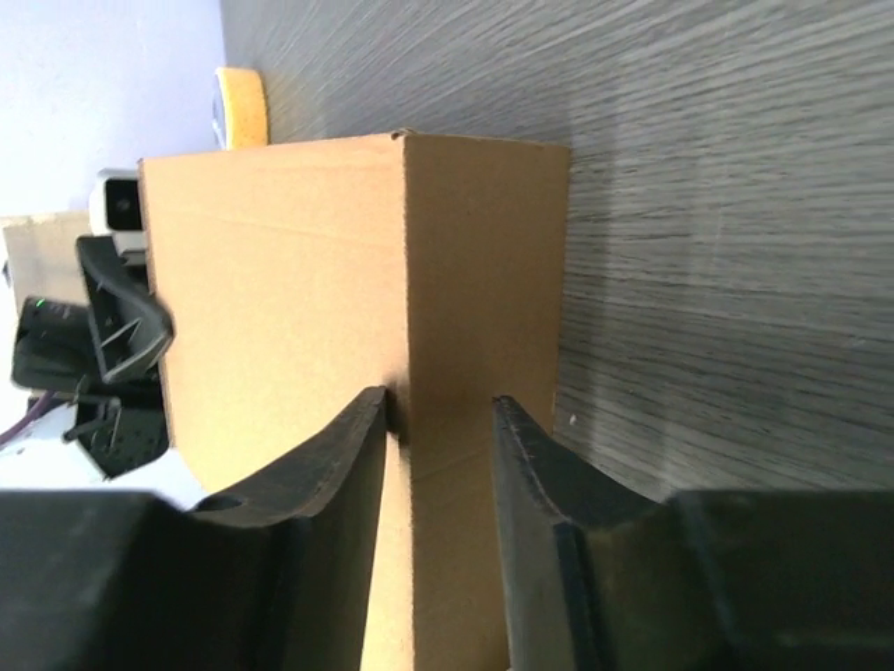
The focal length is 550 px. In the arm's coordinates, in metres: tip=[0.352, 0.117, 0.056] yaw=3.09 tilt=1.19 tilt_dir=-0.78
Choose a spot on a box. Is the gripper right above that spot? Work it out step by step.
Box: at (327, 269)
Spot straight below the gripper: (545, 383)
Error right in the picture: about -0.027 m
Error up in the picture: about 0.035 m
Picture right, in the arm's axes = (cos(yaw), sin(yaw)) = (cos(3.09), sin(3.09)) = (-0.999, 0.052)
Picture up, in the arm's axes = (-sin(yaw), cos(yaw)) = (-0.052, -0.999)
Move = error right * picture right + error up * picture up = -0.027 * (-0.999, 0.052) + 0.035 * (-0.052, -0.999) = (0.025, -0.036) m
Goal = tip + move = (0.352, 0.117) + (0.025, -0.036) = (0.377, 0.081) m
Distance to move = sqrt(0.025^2 + (-0.036)^2) = 0.044 m
Lined up (within 0.02 m)? 0.044 >= 0.02, so no
